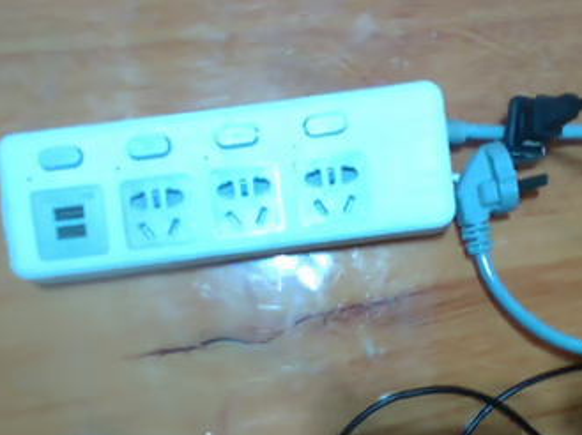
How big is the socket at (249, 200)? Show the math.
True size ≈ 3.2 cm
Opposite edges: (213, 204), (280, 198)
Size in the image = √((280 − 213)² + (204 − 198)²) = 67 px
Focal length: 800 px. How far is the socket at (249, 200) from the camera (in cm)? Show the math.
Depth = focal length × true size / size in the image = 800 × 3.2 / 67 = 38.2 cm
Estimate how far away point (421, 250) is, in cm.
40.9
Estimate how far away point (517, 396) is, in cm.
40.9
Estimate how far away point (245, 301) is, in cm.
41.0
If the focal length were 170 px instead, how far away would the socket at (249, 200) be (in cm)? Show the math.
Depth = focal length × true size / size in the image = 170 × 3.2 / 67 = 8.1 cm
